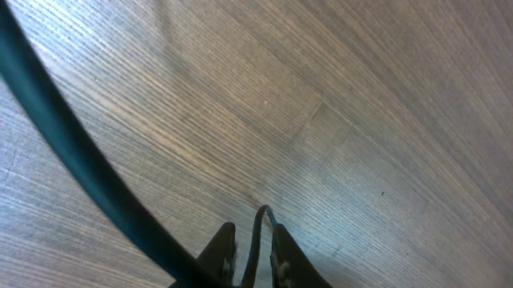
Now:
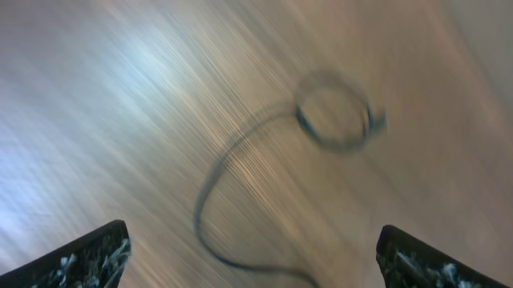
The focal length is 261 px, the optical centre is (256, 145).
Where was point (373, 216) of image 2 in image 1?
[318, 98]
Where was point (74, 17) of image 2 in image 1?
out of view
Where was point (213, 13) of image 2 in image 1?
out of view
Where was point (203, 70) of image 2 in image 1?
out of view
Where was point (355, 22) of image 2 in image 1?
out of view
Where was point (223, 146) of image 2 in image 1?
out of view
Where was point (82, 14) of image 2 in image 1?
out of view
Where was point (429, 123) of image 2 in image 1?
out of view
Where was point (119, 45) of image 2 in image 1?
out of view
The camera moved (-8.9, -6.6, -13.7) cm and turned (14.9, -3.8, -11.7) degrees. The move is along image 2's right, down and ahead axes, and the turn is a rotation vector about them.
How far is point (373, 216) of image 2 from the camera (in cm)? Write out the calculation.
In image 1: (318, 98)
Lens distortion: small
With the camera's turn undone = (318, 98) rotated by (-14.9, 3.8, 11.7) degrees = (338, 181)
Disparity in x = 338 - 373 = -35 px
Pixels from centre = 338 - 256 = 82 px
Depth = (focal length · move right - pixels from centre · move ahead) / disparity = (261 · (-8.9) - 82 · (-13.7)) / (-35) = (-2322.9 - (-1123.4)) / (-35) = -1199.5 / (-35) = 34.3 cm
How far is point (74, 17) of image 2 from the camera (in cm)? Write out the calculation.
In image 1: out of view, so can't triangulate
Depth ≈ 26.1 cm
